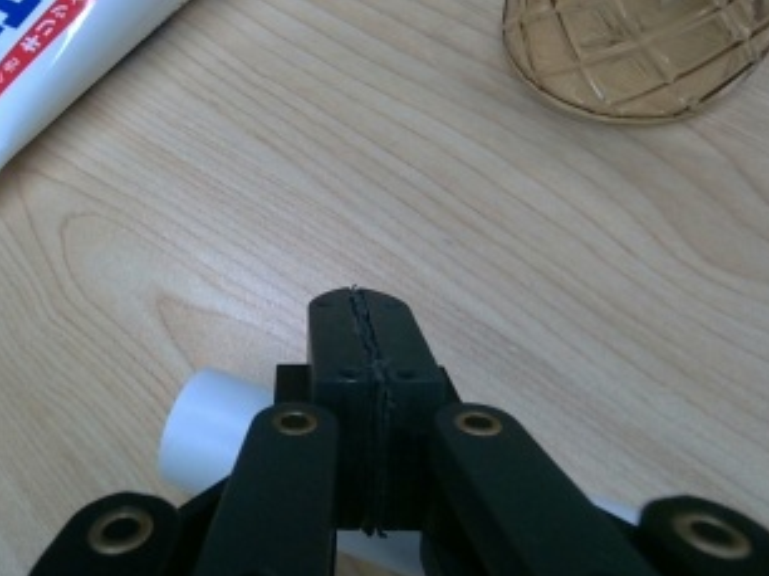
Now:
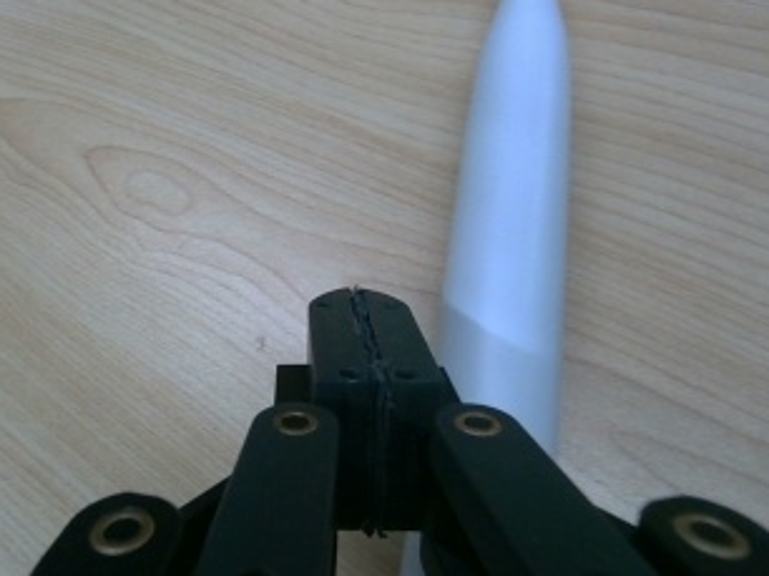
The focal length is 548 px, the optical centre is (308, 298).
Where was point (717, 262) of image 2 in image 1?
out of view
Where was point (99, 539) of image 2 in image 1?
on the gripper
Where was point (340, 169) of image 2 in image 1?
out of view
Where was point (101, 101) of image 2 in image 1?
hidden
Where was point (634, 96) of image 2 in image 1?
out of view
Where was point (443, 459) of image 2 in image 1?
on the gripper
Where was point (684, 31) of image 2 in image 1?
out of view
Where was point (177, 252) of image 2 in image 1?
out of view
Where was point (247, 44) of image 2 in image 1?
[552, 305]
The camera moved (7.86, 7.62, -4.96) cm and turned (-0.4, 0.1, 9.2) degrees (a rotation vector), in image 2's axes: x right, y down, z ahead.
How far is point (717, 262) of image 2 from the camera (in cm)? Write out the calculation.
Same point in image 1: out of view, so can't triangulate
Depth by eye ≈ 12.6 cm
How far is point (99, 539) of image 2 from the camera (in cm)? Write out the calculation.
Same point in image 1: it moves with the camera, so can't triangulate
Depth by eye ≈ 5.4 cm
